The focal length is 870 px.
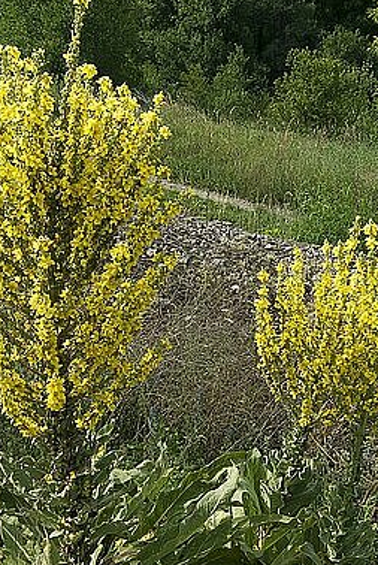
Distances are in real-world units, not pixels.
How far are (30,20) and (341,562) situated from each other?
2076 cm

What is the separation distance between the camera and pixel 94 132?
97.6 inches

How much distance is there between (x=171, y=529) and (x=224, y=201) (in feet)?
28.7

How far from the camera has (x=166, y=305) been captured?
638 centimetres

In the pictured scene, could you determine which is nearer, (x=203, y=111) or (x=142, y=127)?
(x=142, y=127)

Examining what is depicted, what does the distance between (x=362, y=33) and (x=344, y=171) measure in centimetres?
2776

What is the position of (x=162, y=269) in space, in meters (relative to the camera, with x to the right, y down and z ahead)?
(-0.09, -0.04, 2.85)

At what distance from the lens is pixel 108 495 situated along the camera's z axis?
3.06 m

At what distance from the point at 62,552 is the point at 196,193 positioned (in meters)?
9.34

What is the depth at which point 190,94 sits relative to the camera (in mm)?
26682

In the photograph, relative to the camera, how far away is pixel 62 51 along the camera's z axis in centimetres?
2094

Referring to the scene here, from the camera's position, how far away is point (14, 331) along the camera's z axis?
2764 mm

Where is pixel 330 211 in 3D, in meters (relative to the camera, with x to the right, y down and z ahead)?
(1.58, -0.79, 9.69)

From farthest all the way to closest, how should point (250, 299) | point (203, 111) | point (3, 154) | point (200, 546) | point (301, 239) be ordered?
point (203, 111) > point (301, 239) > point (250, 299) > point (200, 546) > point (3, 154)

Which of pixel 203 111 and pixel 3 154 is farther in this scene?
pixel 203 111

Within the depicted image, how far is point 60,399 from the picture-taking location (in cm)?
263

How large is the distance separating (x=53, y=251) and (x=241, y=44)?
3581 centimetres

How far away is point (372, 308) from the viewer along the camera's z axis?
3.32 m

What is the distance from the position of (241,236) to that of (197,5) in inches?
1169

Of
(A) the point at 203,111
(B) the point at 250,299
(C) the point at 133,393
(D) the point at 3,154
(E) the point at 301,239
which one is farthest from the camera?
(A) the point at 203,111

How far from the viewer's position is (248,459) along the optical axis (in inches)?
133

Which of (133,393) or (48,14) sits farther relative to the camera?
(48,14)

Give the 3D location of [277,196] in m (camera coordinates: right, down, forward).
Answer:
(1.21, -1.18, 12.01)
